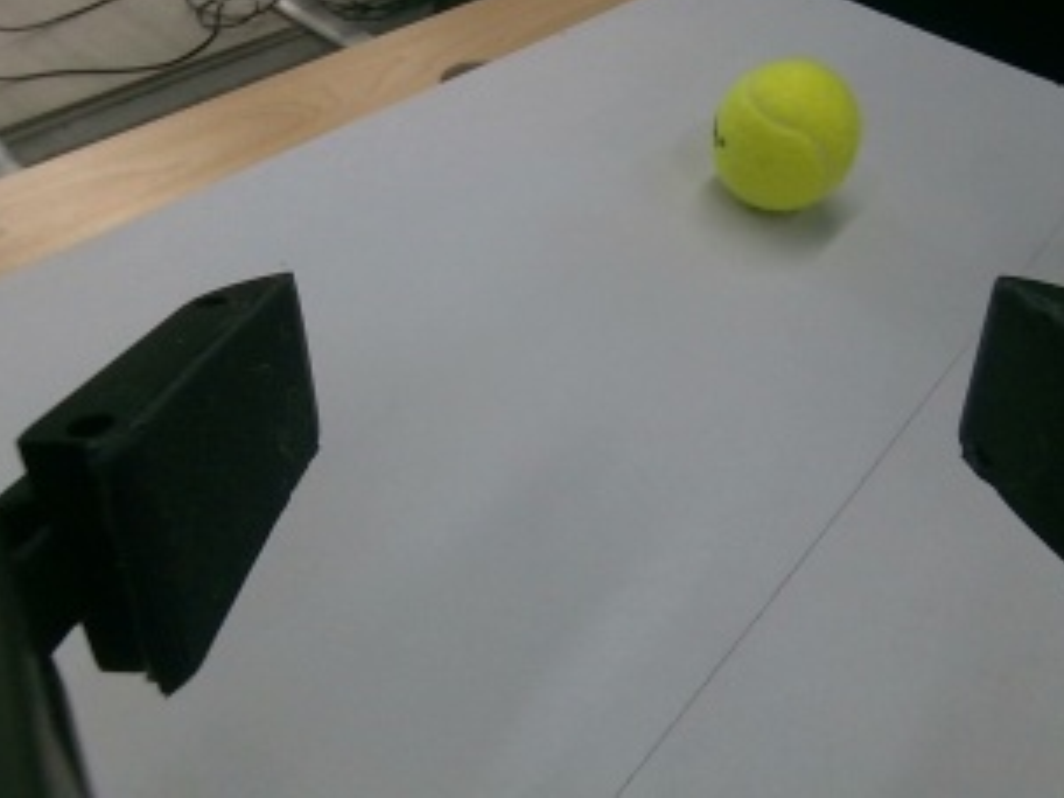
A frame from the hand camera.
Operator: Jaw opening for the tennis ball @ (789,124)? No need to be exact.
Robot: Approximately 6 cm
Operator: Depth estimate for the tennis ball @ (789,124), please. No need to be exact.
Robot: Approximately 32 cm
